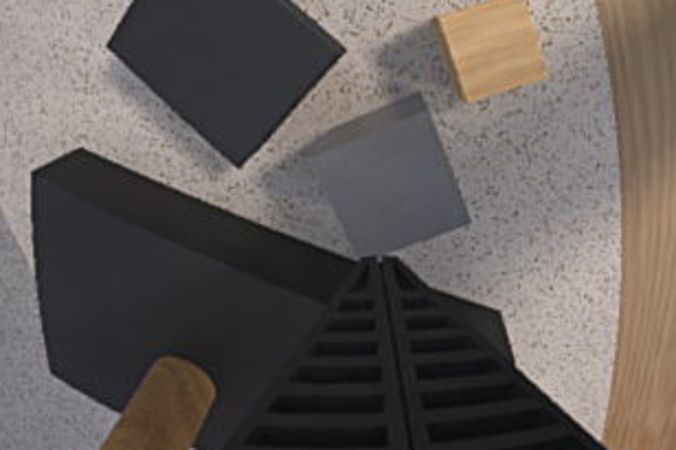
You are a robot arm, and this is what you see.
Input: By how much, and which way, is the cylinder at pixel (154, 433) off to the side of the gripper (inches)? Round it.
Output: left: 4 in
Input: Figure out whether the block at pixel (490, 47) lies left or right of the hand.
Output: right
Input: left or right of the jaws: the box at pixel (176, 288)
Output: left
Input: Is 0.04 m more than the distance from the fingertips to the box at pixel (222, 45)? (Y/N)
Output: N
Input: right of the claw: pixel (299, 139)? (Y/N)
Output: N
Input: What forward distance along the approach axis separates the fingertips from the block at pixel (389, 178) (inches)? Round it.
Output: 2 in
